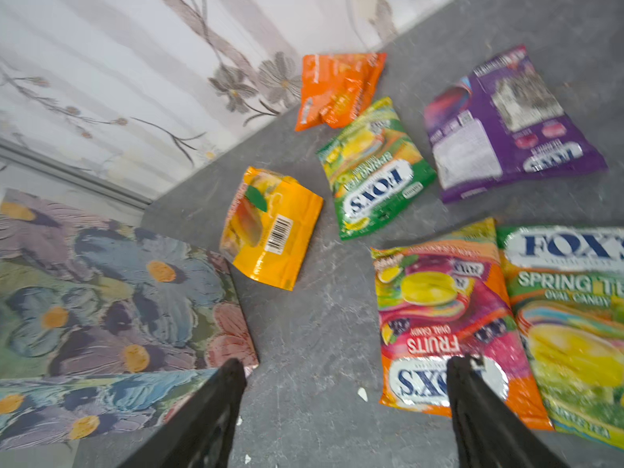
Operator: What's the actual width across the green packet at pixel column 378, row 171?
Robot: Roughly 118mm.
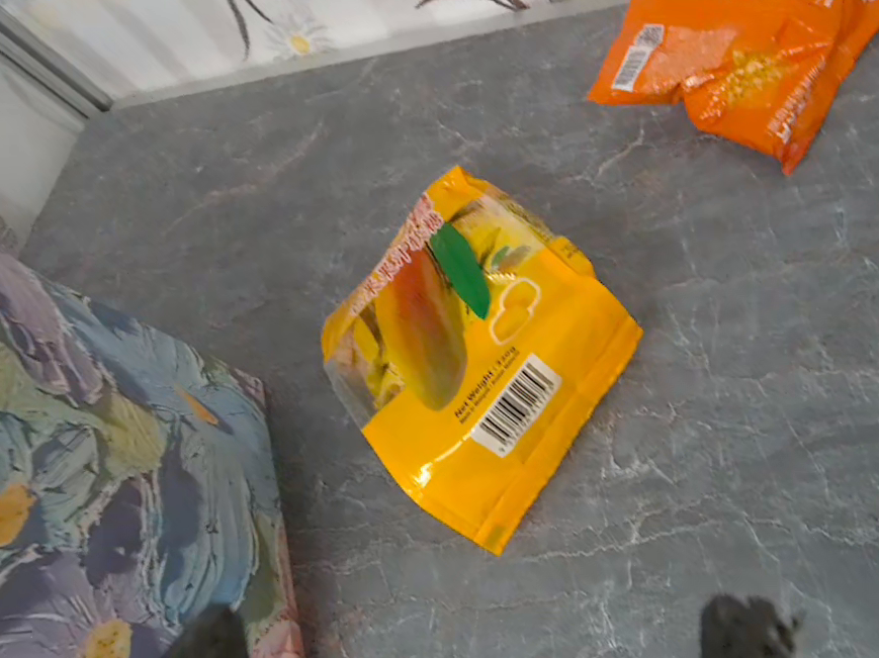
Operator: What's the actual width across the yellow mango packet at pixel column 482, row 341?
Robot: Roughly 135mm.
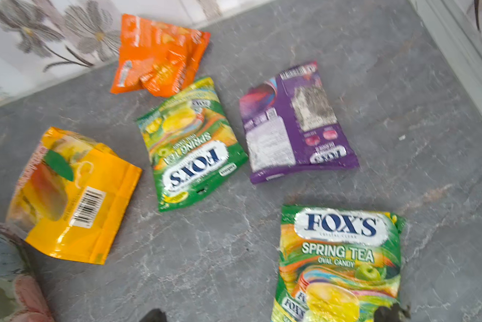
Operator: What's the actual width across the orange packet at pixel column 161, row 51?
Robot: Roughly 135mm.
